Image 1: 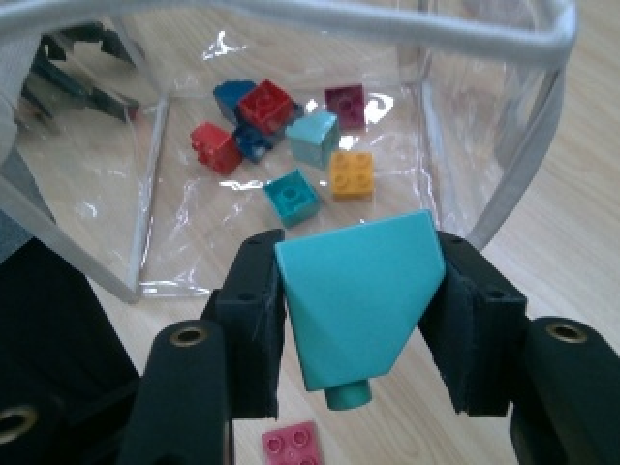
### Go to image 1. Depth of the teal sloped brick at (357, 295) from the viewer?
8 cm

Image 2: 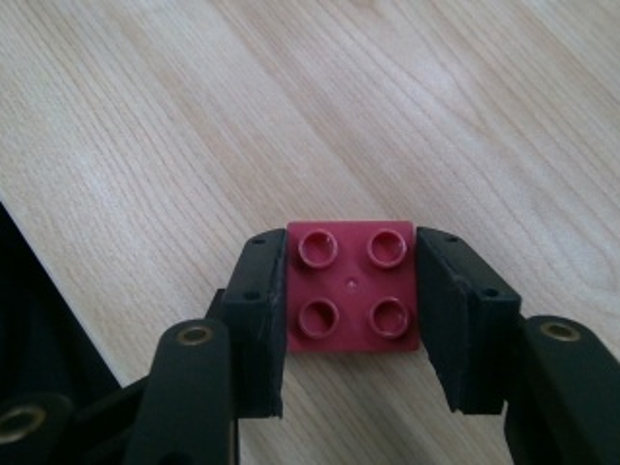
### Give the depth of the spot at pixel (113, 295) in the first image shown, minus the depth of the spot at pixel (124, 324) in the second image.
18 cm

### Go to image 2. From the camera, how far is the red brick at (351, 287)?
9 cm

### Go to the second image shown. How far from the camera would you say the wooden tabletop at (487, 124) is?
12 cm

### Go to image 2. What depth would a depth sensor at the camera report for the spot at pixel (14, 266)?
23 cm

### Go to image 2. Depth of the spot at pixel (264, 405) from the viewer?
7 cm

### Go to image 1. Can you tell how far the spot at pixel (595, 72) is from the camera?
36 cm

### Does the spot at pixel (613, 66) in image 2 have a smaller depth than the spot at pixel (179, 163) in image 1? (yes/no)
Yes

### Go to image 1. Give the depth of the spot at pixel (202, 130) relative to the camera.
33 cm

